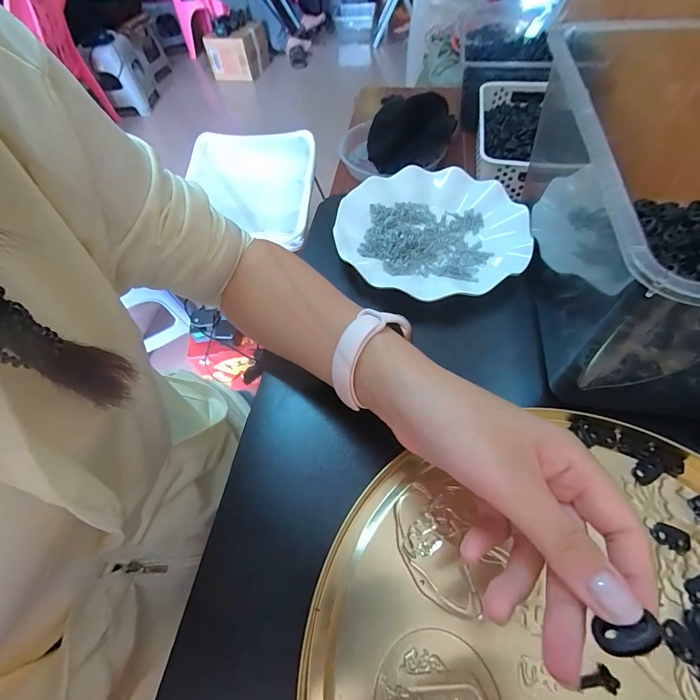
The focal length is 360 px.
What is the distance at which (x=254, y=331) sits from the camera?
0.972 ft

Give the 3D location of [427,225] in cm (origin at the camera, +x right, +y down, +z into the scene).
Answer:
(8.1, -13.0, 37.9)

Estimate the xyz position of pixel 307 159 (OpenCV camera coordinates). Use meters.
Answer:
(-0.140, -0.628, 1.196)

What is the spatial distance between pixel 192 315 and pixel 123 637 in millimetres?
837

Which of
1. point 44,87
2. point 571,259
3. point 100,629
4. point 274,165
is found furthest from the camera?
point 274,165

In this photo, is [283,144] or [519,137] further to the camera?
[283,144]

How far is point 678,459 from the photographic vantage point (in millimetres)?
242

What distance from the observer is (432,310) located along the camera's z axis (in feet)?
1.028

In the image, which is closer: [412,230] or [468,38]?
[412,230]

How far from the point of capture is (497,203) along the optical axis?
0.377 metres

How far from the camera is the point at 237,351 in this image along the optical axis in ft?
3.229

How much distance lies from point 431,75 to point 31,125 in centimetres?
151.9

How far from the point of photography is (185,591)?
0.320m

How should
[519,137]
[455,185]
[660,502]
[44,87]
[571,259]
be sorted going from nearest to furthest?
[44,87] < [660,502] < [571,259] < [455,185] < [519,137]

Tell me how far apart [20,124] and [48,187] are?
24 millimetres

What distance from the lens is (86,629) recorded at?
0.260m

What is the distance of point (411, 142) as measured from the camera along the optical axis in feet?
2.607

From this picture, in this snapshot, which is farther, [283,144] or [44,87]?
[283,144]

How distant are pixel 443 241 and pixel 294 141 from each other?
1094mm

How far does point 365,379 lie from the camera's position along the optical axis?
20.8 cm

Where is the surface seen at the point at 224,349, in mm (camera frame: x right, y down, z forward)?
(-341, -1, 983)

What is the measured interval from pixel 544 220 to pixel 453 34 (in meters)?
1.383

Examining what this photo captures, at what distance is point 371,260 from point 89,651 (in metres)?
0.374
